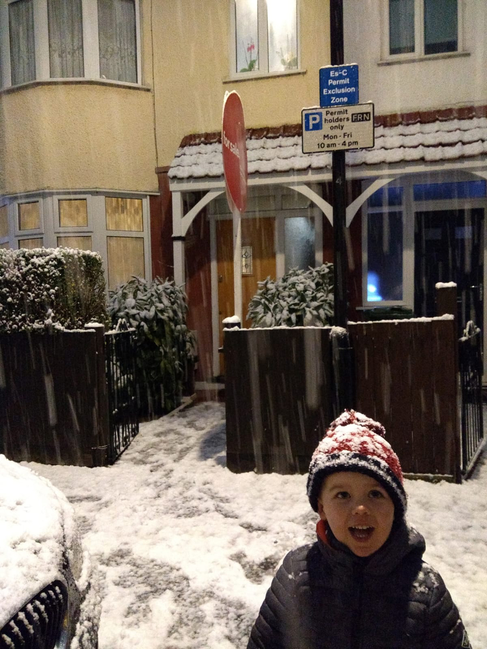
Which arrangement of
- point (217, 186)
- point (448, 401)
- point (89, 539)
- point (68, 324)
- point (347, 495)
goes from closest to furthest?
point (347, 495) → point (89, 539) → point (448, 401) → point (68, 324) → point (217, 186)

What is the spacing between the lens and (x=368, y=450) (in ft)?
5.92

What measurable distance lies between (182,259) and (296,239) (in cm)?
189

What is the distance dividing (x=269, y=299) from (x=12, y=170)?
516 centimetres

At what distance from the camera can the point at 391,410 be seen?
5.12m

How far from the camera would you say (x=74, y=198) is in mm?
9344

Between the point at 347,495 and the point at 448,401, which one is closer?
the point at 347,495

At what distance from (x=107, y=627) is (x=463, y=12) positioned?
9.07 metres

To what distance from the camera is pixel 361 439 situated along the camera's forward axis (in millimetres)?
1839

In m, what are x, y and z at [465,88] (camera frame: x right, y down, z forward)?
(3.22, -3.43, 8.45)

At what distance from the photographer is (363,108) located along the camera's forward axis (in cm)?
496

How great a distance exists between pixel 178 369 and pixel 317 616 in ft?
20.6

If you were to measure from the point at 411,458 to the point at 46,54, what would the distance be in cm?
824

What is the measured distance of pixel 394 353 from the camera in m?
5.09

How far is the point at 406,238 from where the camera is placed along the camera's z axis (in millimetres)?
8812

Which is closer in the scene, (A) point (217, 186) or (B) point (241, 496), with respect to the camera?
(B) point (241, 496)

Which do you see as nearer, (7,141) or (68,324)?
(68,324)

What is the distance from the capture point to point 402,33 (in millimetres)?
8828

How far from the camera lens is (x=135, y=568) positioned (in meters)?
3.79

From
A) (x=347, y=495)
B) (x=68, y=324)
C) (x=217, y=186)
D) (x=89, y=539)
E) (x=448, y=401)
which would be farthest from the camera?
(x=217, y=186)

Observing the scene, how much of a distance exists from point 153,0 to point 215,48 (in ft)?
4.35

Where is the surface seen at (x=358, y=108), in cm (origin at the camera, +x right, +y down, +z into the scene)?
(98, -185, 497)

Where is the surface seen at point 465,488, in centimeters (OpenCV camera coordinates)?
(186, 138, 489)
